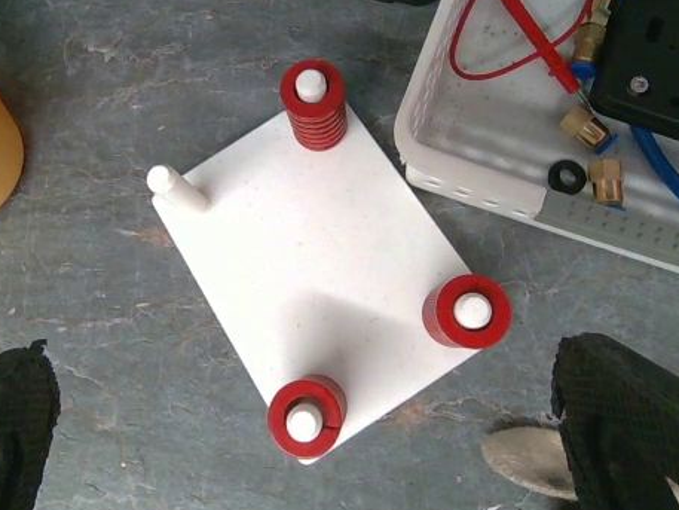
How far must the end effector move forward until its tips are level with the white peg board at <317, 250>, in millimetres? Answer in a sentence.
The white peg board at <317, 250> is 178 millimetres ahead.

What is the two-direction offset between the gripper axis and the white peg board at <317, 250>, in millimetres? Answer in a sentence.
The alignment correction needed for the white peg board at <317, 250> in gripper coordinates is 14 millimetres to the right and 97 millimetres down.

